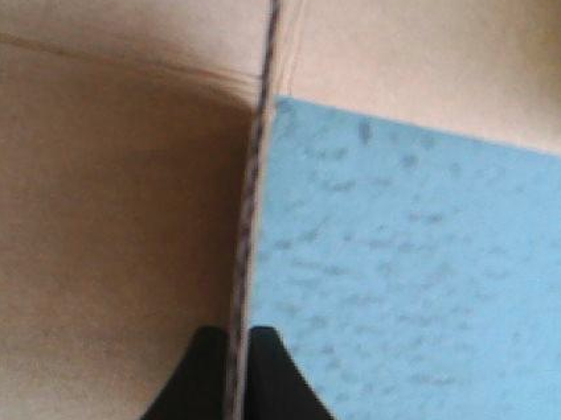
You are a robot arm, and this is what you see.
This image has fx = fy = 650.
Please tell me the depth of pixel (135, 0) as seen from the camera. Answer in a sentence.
Relative to the camera, pixel (135, 0) sits at a depth of 132 millimetres.
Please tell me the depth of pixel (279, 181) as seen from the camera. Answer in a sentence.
Relative to the camera, pixel (279, 181) sits at a depth of 158 millimetres.
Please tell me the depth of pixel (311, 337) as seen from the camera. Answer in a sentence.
Relative to the camera, pixel (311, 337) sits at a depth of 176 millimetres.
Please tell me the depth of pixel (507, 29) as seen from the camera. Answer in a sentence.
Relative to the camera, pixel (507, 29) sits at a depth of 166 millimetres.
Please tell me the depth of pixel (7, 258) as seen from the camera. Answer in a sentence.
Relative to the camera, pixel (7, 258) sits at a depth of 139 millimetres.
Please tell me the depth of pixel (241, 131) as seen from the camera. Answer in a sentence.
Relative to the camera, pixel (241, 131) sits at a depth of 149 millimetres.
